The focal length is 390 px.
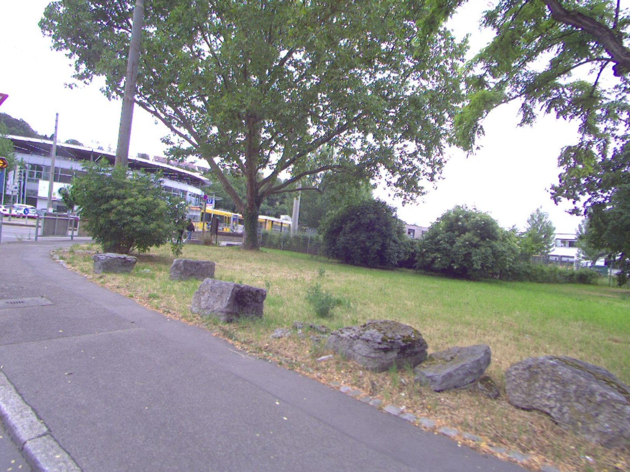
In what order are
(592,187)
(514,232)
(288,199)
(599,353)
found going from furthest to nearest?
1. (288,199)
2. (514,232)
3. (592,187)
4. (599,353)

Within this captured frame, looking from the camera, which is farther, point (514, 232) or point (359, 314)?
point (514, 232)

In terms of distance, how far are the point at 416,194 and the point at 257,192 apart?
9.03 m

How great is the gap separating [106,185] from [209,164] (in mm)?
10719

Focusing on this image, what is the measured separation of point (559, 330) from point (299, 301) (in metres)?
5.19

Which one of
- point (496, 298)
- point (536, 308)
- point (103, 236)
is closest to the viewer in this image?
point (536, 308)

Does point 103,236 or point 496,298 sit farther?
point 496,298

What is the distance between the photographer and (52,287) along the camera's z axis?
6.94m

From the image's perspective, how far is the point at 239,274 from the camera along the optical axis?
11.4 m

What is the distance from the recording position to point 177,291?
23.5ft

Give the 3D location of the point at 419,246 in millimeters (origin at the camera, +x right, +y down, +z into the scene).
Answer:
(5985, 603, 21860)

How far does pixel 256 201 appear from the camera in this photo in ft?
71.2

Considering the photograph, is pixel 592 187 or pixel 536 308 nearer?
pixel 536 308

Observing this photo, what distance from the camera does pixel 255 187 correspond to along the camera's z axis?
21.6m

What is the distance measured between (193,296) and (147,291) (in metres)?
0.88

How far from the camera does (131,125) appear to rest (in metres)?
13.7

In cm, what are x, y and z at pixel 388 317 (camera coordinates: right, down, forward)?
(143, 153, 746)

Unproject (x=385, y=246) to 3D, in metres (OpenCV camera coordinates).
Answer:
(4.10, 0.58, 22.43)

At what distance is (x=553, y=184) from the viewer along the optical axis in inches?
989

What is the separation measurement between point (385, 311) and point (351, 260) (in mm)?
16294

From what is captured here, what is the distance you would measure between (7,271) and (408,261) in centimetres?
2267

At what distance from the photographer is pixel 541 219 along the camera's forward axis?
188 feet

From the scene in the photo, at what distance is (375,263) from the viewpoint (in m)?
22.9
